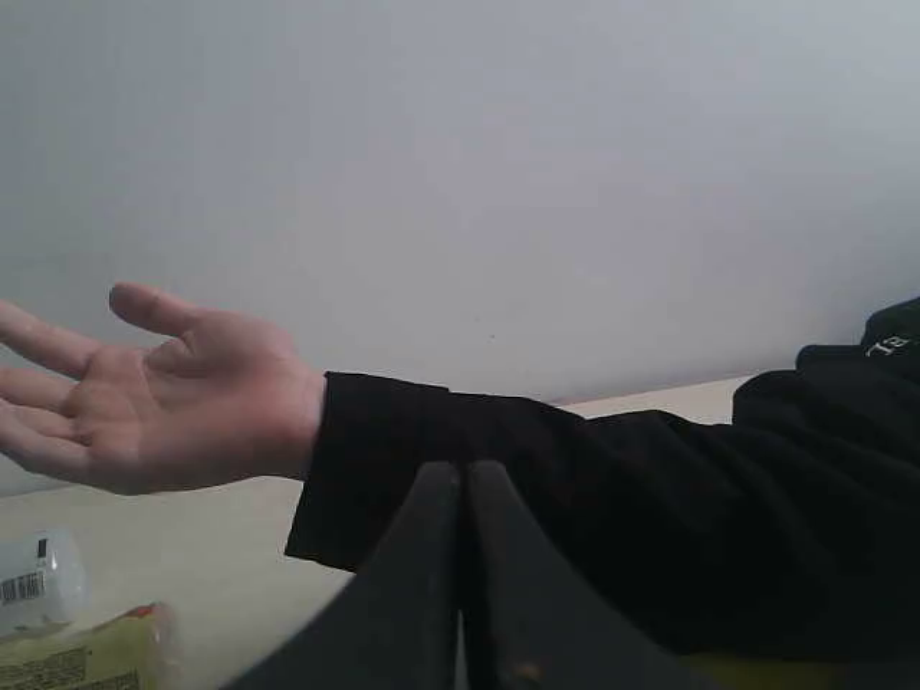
Approach-axis distance from fingertips to the sleeve at (575, 476), please. 5.9 inches more.
Is the sleeve at (575, 476) leftwards compared to the claw? No
